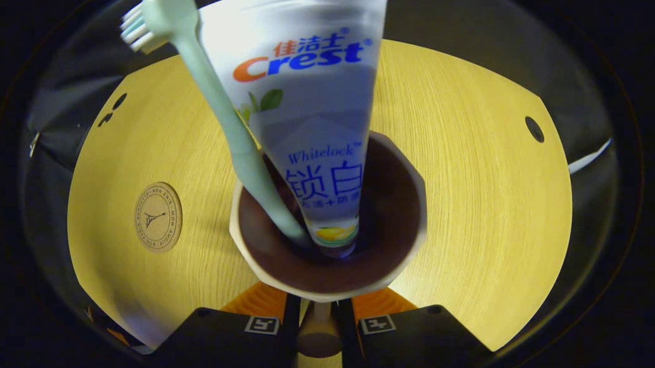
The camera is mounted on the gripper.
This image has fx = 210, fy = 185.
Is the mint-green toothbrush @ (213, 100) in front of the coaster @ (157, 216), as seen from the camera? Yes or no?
yes
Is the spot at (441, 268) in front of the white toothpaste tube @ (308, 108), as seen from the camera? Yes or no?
no
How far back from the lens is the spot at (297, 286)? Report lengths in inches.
around 2.9in
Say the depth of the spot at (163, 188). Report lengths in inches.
around 7.2in
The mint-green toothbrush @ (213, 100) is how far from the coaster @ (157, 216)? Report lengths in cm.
around 22.4cm
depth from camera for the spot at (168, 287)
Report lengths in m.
around 0.149m
